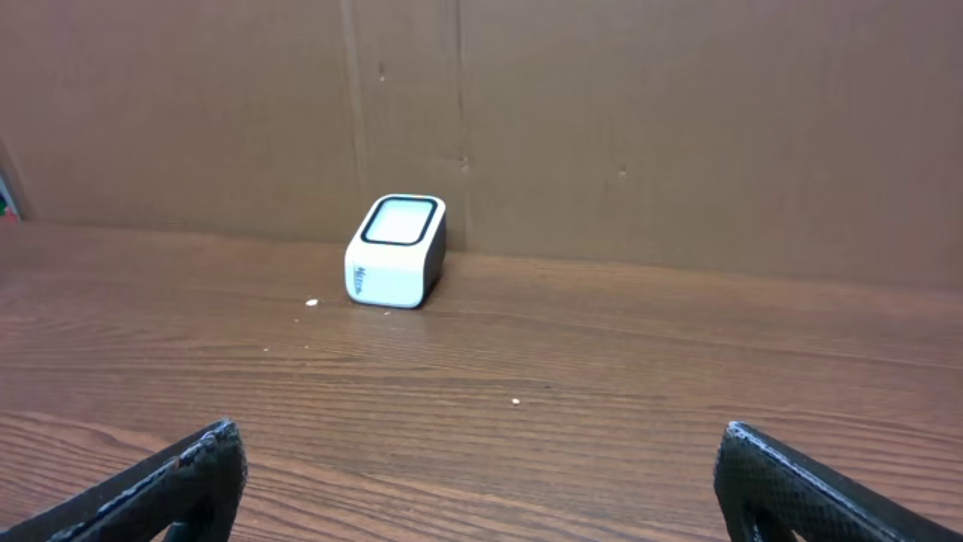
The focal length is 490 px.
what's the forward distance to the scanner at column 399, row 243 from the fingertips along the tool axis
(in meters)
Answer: 0.413 metres
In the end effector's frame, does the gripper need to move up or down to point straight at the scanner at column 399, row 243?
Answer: down
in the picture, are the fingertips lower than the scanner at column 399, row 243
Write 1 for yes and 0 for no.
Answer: 1
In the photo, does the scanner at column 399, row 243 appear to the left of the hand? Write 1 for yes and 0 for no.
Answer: 1
